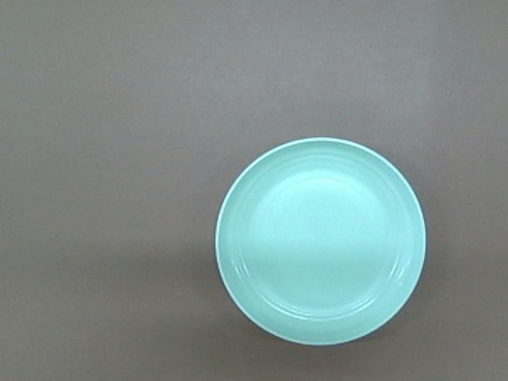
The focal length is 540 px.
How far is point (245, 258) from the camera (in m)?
0.527
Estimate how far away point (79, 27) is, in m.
0.510
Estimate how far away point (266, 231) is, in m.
0.528
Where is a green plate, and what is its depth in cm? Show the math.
Position in the image: (321, 224)
Edge pixels: (216, 240), (424, 240)
Apparent size = 424 - 216 = 208 px
True size ~ 19.7 cm
Depth = focal length * true size / apparent size = 540 * 19.7 / 208 = 51.1 cm
